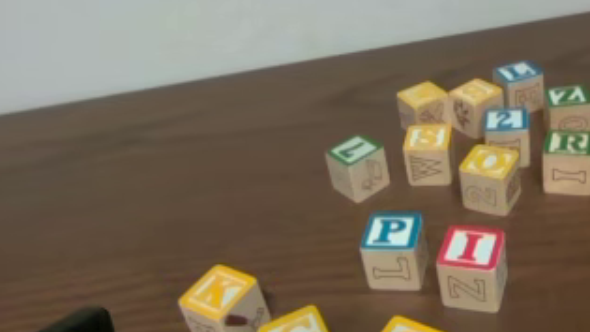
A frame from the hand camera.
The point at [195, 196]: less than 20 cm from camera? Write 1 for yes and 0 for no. 0
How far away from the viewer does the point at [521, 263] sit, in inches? around 12.8 in
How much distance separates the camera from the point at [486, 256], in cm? around 29.7 cm
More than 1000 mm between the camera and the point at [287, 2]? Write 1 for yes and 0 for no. 0
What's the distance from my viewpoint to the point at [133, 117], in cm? around 60.5 cm
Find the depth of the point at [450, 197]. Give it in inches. around 15.3 in
